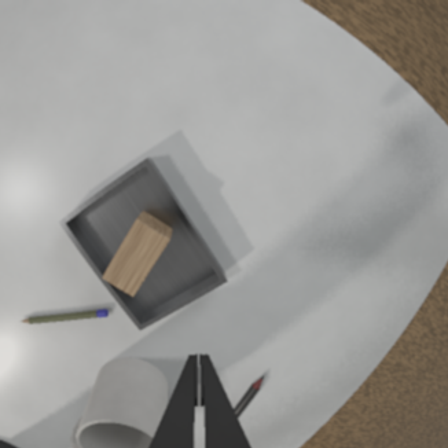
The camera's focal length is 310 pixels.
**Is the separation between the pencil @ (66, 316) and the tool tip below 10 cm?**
no

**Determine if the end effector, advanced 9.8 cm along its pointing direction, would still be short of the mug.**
no

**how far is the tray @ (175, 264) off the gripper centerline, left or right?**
1.9 cm to the left

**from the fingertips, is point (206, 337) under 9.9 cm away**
no

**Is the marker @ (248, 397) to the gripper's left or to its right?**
right

